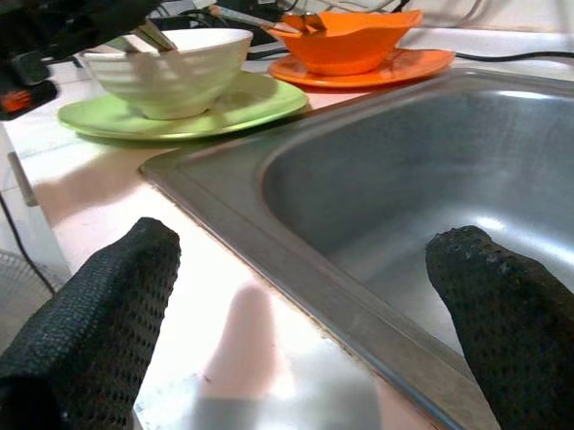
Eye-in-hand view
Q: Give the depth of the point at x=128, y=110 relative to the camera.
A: 0.398 m
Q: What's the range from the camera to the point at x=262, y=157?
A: 0.291 m
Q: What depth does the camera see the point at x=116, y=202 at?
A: 0.247 m
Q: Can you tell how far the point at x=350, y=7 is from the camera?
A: 0.649 m
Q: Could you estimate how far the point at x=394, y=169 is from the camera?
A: 0.416 m
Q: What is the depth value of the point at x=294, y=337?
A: 0.144 m
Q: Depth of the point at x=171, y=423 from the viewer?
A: 0.120 m
